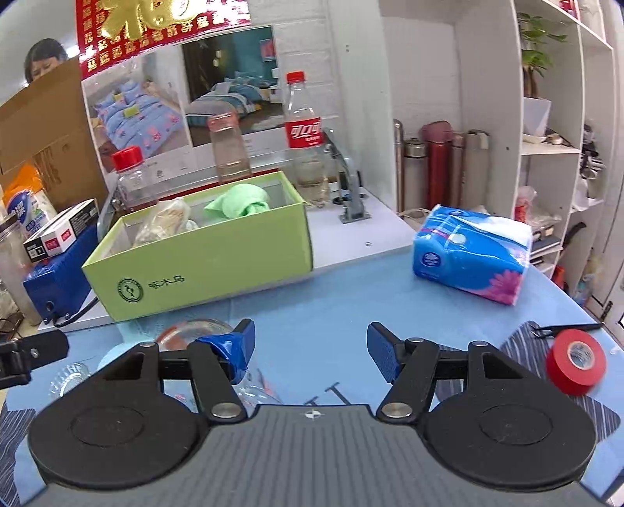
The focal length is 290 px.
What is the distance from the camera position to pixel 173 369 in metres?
0.08

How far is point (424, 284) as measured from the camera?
32.0 cm

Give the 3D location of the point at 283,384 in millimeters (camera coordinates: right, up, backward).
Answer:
(-26, -114, -236)

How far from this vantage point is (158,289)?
0.30 meters

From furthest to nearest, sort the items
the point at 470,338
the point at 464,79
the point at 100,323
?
the point at 464,79 > the point at 100,323 > the point at 470,338

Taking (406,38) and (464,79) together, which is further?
(464,79)

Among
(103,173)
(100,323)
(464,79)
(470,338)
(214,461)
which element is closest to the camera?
(214,461)

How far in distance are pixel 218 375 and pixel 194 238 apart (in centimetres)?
24.1

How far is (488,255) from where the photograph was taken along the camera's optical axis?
261 millimetres

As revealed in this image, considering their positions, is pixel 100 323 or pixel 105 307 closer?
pixel 105 307

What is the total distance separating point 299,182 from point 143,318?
1.073ft

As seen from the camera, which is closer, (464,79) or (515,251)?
(515,251)

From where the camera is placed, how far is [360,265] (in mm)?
362

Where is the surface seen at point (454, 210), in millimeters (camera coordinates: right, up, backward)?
(182, 58, -341)

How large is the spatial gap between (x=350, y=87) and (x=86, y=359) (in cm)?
60.8

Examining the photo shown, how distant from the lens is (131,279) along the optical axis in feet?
0.94

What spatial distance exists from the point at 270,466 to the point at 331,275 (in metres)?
0.32

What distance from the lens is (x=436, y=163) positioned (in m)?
0.61

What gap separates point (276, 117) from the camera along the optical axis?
0.53m

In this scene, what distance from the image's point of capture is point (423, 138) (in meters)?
0.60

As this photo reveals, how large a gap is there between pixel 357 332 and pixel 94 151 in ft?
1.95

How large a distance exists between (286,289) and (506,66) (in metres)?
0.60

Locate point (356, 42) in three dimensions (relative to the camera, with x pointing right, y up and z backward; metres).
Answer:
(0.071, 0.352, -0.386)
